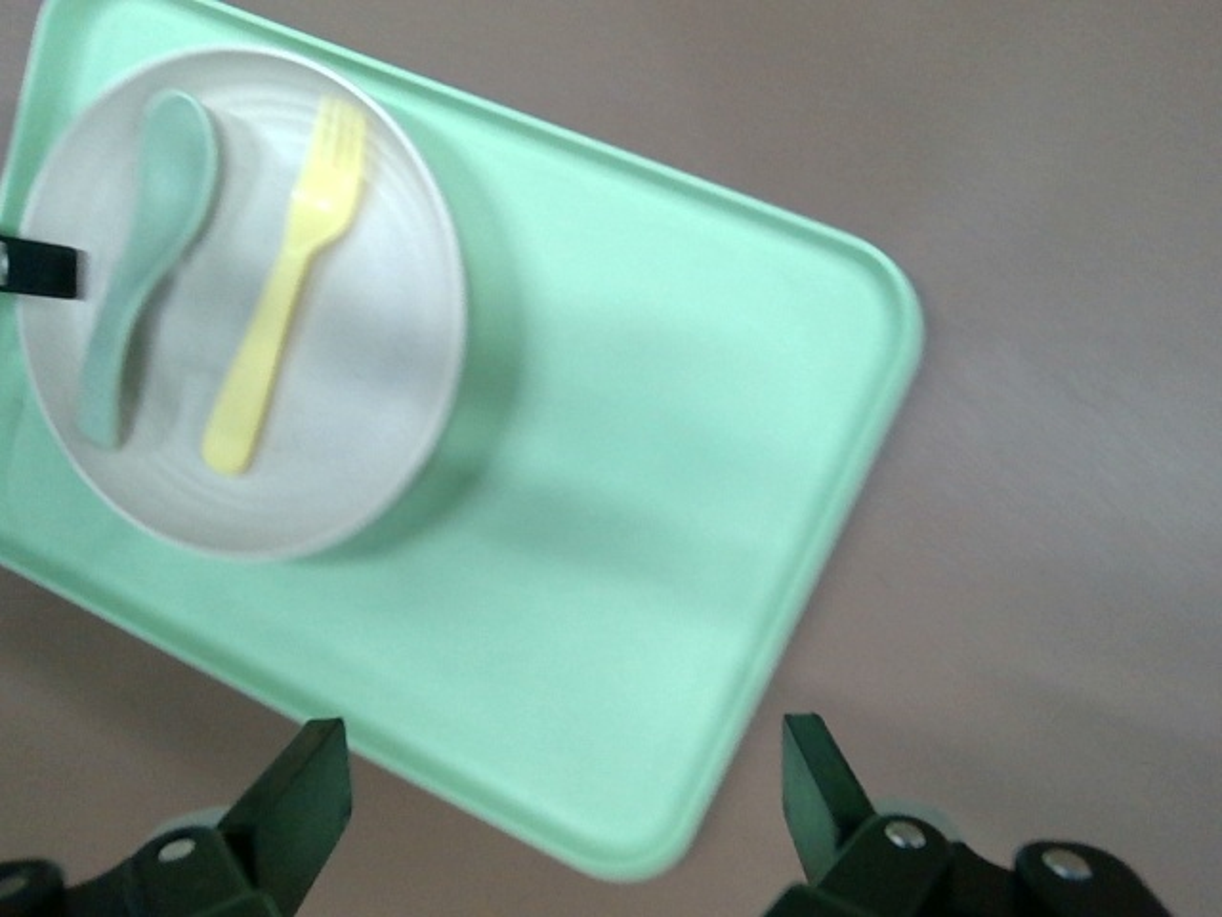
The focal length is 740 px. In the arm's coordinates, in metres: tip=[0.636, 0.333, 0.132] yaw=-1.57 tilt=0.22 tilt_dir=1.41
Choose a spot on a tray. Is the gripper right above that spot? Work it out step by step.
Tray: pixel (669, 554)
Where the gripper would land: (655, 588)
Offset right in the image: about 0.006 m
Offset up in the image: about 0.013 m
Image right, in the arm's axes = (cos(yaw), sin(yaw)) = (cos(-1.57), sin(-1.57)) = (0.001, -1.000)
Image up, in the arm's axes = (-sin(yaw), cos(yaw)) = (1.000, 0.001)
Move = offset right * image right + offset up * image up = 0.006 * (0.001, -1.000) + 0.013 * (1.000, 0.001) = (0.013, -0.006) m
New position = tip + move = (0.636, 0.333) + (0.013, -0.006) = (0.649, 0.327) m
Length of the move = sqrt(0.013^2 + (-0.006)^2) = 0.014 m
Lined up (within 0.02 m)? 0.014 < 0.02, so yes
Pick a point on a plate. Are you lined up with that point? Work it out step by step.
Plate: pixel (363, 383)
Where the gripper would land: (655, 588)
Offset right in the image: about -0.116 m
Offset up in the image: about 0.081 m
Image right, in the arm's axes = (cos(yaw), sin(yaw)) = (cos(-1.57), sin(-1.57)) = (0.001, -1.000)
Image up, in the arm's axes = (-sin(yaw), cos(yaw)) = (1.000, 0.001)
Move = offset right * image right + offset up * image up = -0.116 * (0.001, -1.000) + 0.081 * (1.000, 0.001) = (0.081, 0.116) m
New position = tip + move = (0.636, 0.333) + (0.081, 0.116) = (0.717, 0.449) m
Length of the move = sqrt(0.081^2 + 0.116^2) = 0.141 m
Lined up (within 0.02 m)? 0.141 >= 0.02, so no
